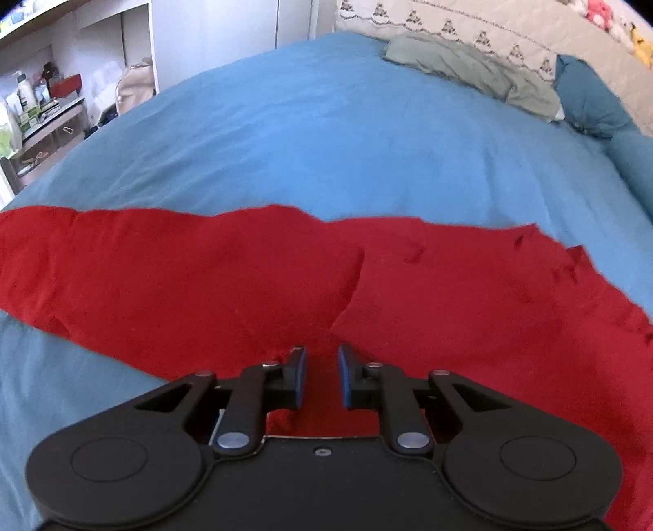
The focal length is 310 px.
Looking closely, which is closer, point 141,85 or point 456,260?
point 456,260

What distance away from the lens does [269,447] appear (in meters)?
0.060

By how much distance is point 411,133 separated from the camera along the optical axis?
40.0cm

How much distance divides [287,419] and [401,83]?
0.714 metres

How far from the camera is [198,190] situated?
26.2 centimetres

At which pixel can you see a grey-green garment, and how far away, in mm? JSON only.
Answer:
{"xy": [469, 69], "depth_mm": 697}

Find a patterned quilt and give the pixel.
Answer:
(489, 24)

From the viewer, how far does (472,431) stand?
0.199 feet

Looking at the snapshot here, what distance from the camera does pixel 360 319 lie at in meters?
0.196

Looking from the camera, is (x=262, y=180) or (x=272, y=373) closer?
(x=272, y=373)

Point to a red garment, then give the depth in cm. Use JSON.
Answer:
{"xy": [244, 278], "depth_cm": 20.4}

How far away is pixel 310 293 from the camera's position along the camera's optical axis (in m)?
0.203

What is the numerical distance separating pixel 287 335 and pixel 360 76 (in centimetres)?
63.4

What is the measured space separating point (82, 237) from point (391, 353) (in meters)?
0.279

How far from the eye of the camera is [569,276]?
0.253 metres

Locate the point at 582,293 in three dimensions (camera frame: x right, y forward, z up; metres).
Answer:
(0.273, 0.240, -0.009)

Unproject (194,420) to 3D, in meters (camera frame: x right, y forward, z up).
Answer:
(-0.036, 0.071, -0.037)

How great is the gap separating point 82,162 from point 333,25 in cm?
131.6

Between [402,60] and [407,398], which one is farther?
[402,60]

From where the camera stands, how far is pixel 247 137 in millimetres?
332

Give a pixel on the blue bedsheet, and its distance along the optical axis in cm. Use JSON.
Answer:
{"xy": [326, 135], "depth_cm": 35.6}
